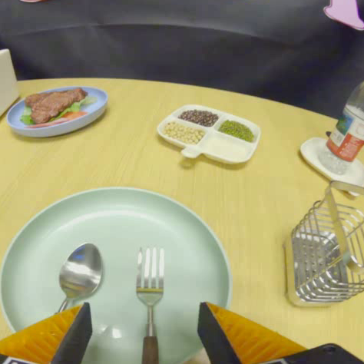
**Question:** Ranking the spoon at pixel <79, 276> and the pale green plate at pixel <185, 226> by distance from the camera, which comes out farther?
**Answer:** The pale green plate

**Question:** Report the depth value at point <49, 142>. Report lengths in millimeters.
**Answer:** 356 millimeters

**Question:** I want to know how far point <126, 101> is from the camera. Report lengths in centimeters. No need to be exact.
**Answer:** 51 centimeters

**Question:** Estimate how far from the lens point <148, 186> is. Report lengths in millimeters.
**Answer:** 301 millimeters

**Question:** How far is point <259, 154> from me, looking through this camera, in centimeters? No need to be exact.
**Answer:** 40 centimeters

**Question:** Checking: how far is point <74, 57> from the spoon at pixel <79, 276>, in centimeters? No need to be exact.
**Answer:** 79 centimeters

